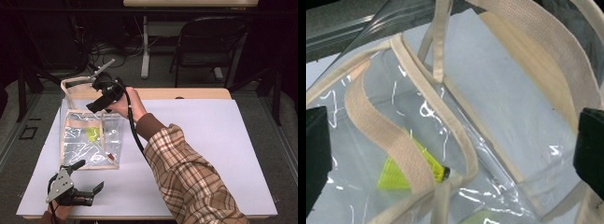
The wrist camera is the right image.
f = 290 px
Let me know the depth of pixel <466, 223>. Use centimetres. Approximately 29.5 cm
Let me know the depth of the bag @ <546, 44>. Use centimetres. Approximately 23.4 cm
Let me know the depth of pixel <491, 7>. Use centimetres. Approximately 24.8 cm
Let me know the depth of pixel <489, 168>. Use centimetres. Approximately 32.7 cm
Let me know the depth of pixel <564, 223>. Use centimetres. Approximately 30.8 cm
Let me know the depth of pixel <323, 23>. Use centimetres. Approximately 121.7 cm
